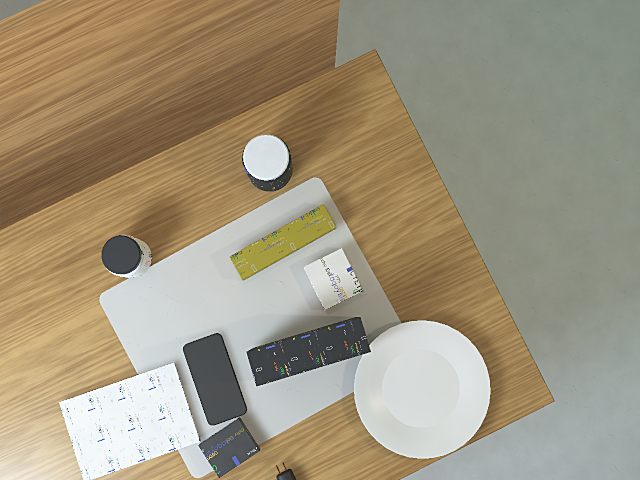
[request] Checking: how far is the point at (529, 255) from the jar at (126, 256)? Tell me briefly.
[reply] The point at (529, 255) and the jar at (126, 256) are 1.36 m apart.
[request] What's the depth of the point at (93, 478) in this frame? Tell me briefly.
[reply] The distance from the camera to the point at (93, 478) is 1.52 m.
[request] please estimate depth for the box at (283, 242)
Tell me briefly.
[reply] From the viewpoint of this photo, the box at (283, 242) is 1.54 m away.
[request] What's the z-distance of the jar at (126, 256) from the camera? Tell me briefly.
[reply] Along the camera's viewing axis, the jar at (126, 256) is 1.47 m out.
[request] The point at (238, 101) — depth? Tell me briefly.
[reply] From the lens, the point at (238, 101) is about 2.13 m away.
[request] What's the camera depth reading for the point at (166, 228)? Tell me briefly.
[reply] Seen from the camera, the point at (166, 228) lies at a depth of 1.57 m.
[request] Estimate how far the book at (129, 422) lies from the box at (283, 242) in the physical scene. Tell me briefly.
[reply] The estimated distance from the book at (129, 422) to the box at (283, 242) is 0.43 m.
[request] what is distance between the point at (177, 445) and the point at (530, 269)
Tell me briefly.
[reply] As the crow flies, the point at (177, 445) to the point at (530, 269) is 1.29 m.
